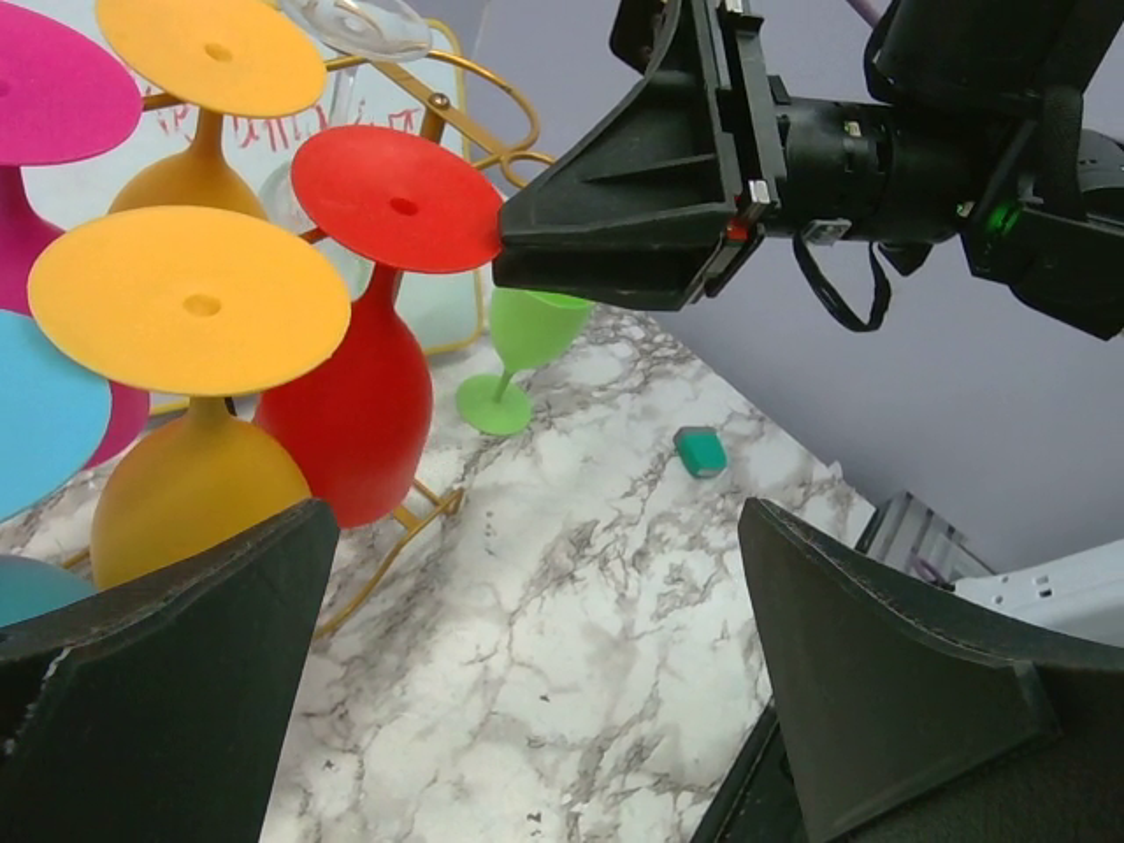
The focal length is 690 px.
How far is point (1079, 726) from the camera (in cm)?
5.3
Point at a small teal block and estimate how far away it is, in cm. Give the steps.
Location: (699, 448)
Opposite edges: (690, 426), (712, 476)
Size in pixels = √((712 − 690)² + (476 − 426)²) = 55 px
Real size ≈ 5.7 cm
Depth = focal length × real size ÷ size in pixels = 690 × 5.7 ÷ 55 = 71.5 cm
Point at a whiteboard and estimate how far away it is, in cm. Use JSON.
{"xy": [439, 306], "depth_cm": 63.7}
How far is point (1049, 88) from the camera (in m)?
0.251
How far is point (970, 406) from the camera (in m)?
0.726
